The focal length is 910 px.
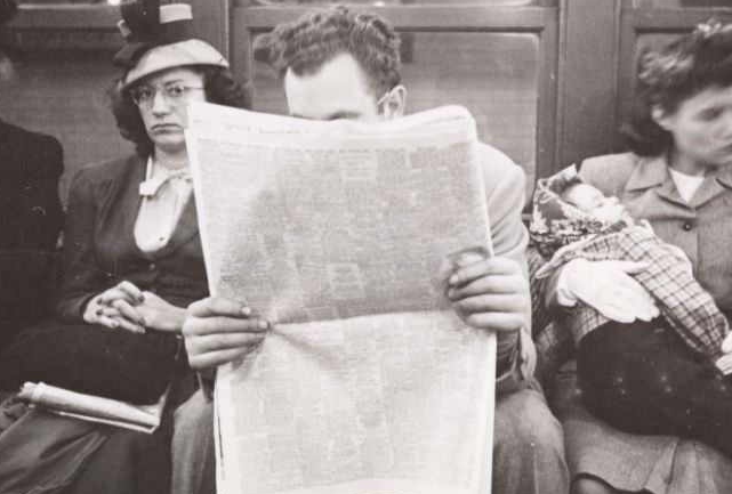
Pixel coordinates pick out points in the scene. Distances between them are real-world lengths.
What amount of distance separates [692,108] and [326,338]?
3.85 ft

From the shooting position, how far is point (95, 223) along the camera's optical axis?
2.30m

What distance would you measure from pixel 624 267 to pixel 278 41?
0.89 m

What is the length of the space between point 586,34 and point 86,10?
1.40 m

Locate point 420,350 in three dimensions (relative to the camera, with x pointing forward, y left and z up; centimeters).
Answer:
(153, -9, -17)

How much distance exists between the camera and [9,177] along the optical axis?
2270 mm

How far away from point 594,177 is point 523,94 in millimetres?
379

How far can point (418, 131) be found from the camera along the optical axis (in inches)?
57.1

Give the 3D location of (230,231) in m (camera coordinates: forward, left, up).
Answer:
(1.47, 0.22, 0.03)

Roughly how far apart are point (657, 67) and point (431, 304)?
106 centimetres

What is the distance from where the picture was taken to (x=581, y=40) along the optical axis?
8.07 ft

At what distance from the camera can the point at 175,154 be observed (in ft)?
7.62

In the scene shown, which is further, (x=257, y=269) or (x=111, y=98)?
(x=111, y=98)

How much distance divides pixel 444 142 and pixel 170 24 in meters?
1.15

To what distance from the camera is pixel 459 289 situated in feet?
4.91

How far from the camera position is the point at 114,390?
6.33 feet

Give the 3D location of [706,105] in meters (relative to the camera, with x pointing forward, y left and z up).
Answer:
(2.17, -0.82, 0.34)

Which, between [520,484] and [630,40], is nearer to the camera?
[520,484]

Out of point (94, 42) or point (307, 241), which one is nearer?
point (307, 241)

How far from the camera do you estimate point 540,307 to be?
2.15 m

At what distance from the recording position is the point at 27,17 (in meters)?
2.60
